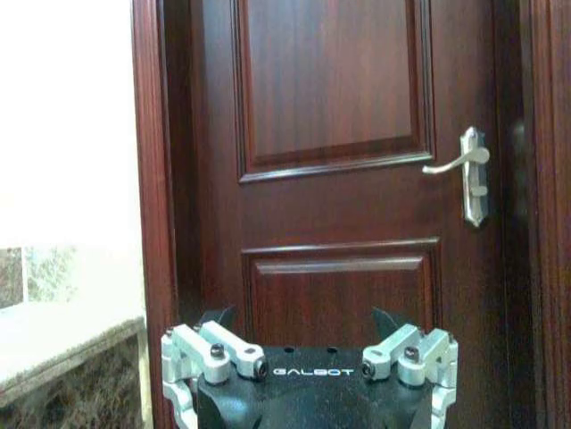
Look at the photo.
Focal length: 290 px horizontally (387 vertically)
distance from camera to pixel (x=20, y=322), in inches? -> 23.9 inches
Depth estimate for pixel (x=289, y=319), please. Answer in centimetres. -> 69.6 centimetres
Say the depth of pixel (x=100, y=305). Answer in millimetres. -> 687 millimetres
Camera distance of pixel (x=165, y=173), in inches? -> 25.6 inches
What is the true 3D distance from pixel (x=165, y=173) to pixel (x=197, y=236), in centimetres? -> 14.6 centimetres
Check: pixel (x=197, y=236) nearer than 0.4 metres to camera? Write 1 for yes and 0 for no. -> 0
